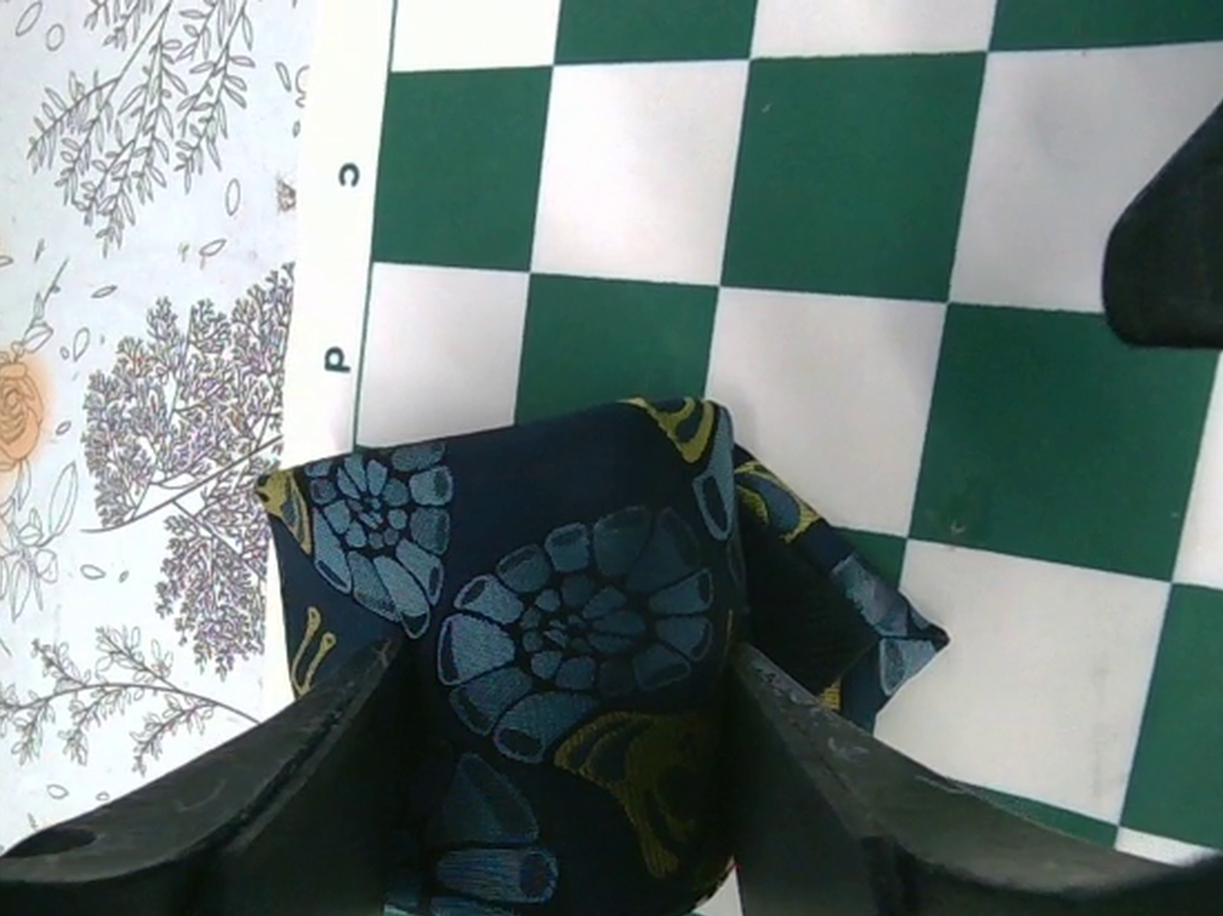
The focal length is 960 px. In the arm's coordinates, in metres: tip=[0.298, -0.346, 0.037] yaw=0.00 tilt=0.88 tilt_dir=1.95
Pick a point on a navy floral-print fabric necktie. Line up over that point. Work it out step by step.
Navy floral-print fabric necktie: at (583, 545)
Going straight down, the gripper lands at: (564, 663)
Offset right in the image ≈ 0.015 m
Offset up in the image ≈ 0.020 m
Image right, in the arm's axes = (cos(yaw), sin(yaw)) = (cos(0.00), sin(0.00)) = (1.000, 0.000)
Image up, in the arm's axes = (-sin(yaw), cos(yaw)) = (0.000, 1.000)
Move = offset right × image right + offset up × image up = 0.015 × (1.000, 0.000) + 0.020 × (0.000, 1.000) = (0.015, 0.020) m
Goal = tip + move = (0.298, -0.346) + (0.015, 0.020) = (0.313, -0.326) m
Distance to move = √(0.015² + 0.020²) = 0.025 m
Lined up before the move (within 0.02 m)? 0.025 ≥ 0.02, so no
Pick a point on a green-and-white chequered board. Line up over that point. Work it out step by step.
Green-and-white chequered board: at (752, 201)
Going straight down, the gripper lands at: (564, 663)
Offset right in the image ≈ 0.023 m
Offset up in the image ≈ 0.075 m
Image right, in the arm's axes = (cos(yaw), sin(yaw)) = (cos(0.00), sin(0.00)) = (1.000, 0.000)
Image up, in the arm's axes = (-sin(yaw), cos(yaw)) = (0.000, 1.000)
Move = offset right × image right + offset up × image up = 0.023 × (1.000, 0.000) + 0.075 × (0.000, 1.000) = (0.023, 0.075) m
Goal = tip + move = (0.298, -0.346) + (0.023, 0.075) = (0.321, -0.271) m
Distance to move = √(0.023² + 0.075²) = 0.078 m
Lined up before the move (within 0.02 m)? 0.078 ≥ 0.02, so no
